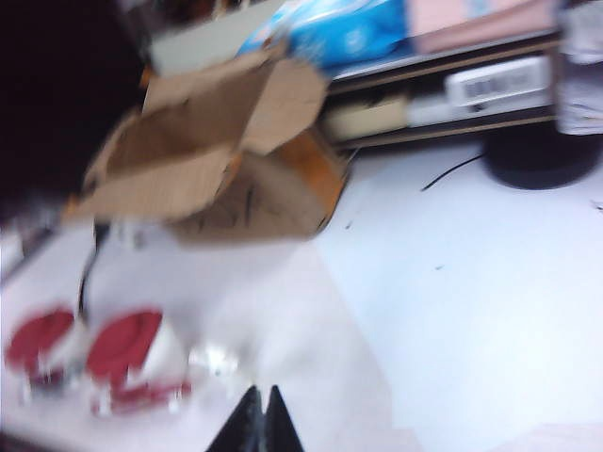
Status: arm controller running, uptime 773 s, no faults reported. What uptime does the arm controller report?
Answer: 773 s
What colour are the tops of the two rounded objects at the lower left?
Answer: Dark red
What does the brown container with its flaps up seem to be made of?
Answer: It seems to be made of cardboard.
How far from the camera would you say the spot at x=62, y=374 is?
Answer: Around 0.369 m.
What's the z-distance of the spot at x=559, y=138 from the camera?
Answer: Around 0.379 m.
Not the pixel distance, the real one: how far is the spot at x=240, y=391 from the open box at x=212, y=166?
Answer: Around 0.177 m.
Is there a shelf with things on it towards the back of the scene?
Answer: Yes, there is a shelf at the back with several things on it.
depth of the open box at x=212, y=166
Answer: Around 0.345 m.
